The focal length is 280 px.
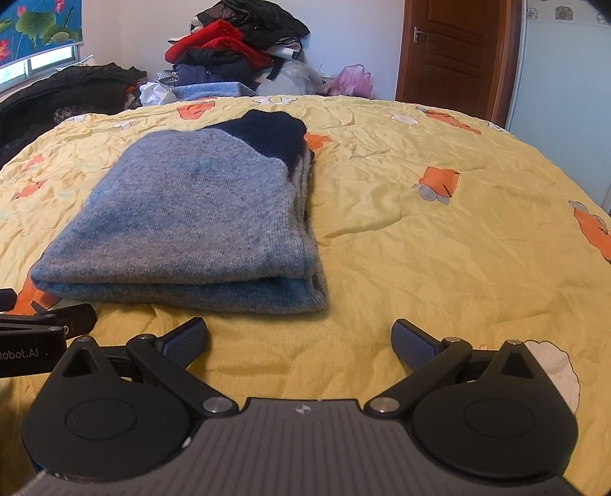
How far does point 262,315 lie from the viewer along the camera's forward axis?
0.151m

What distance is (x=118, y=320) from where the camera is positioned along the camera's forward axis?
143 millimetres

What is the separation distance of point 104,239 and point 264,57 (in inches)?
73.94

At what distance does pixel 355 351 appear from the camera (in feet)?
0.446

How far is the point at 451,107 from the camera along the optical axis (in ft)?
6.279

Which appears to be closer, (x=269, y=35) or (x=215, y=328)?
(x=215, y=328)

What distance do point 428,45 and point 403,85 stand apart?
0.439 m

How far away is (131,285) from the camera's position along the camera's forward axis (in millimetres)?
147

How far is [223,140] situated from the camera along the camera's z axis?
256 mm

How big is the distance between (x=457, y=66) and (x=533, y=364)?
8.370ft

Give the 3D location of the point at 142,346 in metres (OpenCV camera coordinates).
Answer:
(-0.051, 0.029, 0.077)

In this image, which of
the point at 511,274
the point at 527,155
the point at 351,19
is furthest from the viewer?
the point at 351,19

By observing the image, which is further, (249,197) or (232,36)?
(232,36)

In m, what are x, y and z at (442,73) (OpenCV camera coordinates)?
(1.139, -1.474, 1.747)

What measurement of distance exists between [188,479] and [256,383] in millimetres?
91

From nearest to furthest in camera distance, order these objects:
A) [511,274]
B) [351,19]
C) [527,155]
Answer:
[511,274] → [527,155] → [351,19]

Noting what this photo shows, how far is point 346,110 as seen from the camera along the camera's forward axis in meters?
0.514

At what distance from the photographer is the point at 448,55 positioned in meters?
1.630

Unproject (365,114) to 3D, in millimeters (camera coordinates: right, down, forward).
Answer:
(126, -281, 507)

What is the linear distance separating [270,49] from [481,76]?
1725mm

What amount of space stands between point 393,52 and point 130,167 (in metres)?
2.361

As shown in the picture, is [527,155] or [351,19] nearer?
[527,155]

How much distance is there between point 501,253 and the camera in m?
0.193
